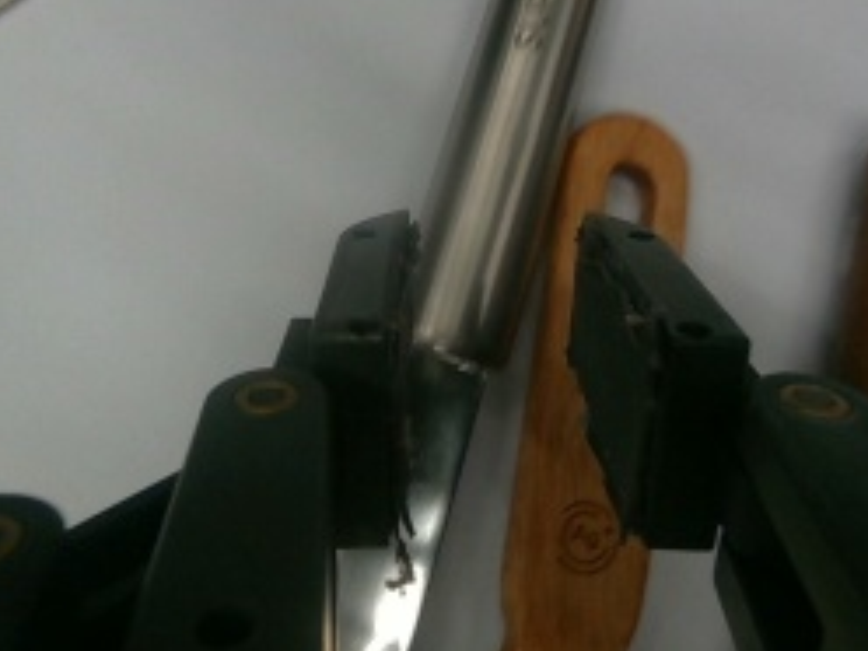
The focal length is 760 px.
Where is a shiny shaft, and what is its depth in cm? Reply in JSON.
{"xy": [516, 110], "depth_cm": 14.1}
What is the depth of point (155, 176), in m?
0.153
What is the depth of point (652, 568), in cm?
13.6
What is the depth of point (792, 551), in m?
0.060
